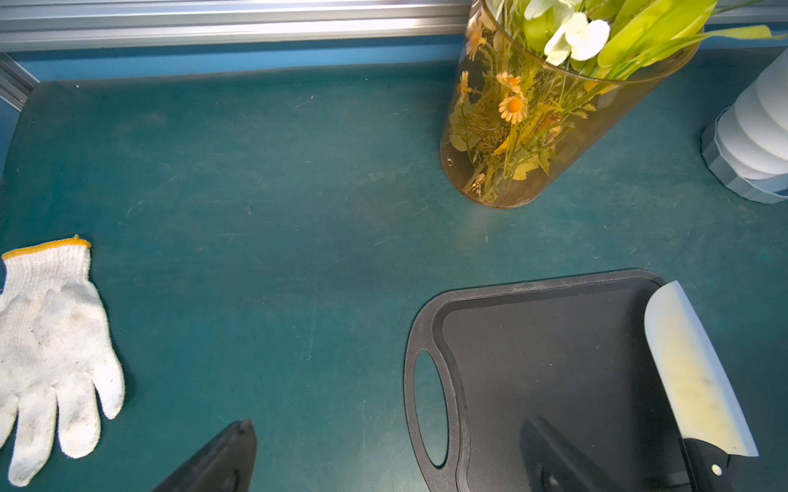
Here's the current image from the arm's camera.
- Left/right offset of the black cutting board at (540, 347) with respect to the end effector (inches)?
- Right by 6.0 inches.
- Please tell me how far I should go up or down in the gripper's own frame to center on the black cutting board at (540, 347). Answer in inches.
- Down by 4.5 inches.
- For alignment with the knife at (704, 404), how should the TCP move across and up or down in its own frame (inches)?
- Right by 10.8 inches, down by 4.9 inches.
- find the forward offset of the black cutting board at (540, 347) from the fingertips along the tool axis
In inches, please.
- Roughly 5.9 inches.
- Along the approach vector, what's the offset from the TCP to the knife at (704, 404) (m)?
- Roughly 0.099 meters.
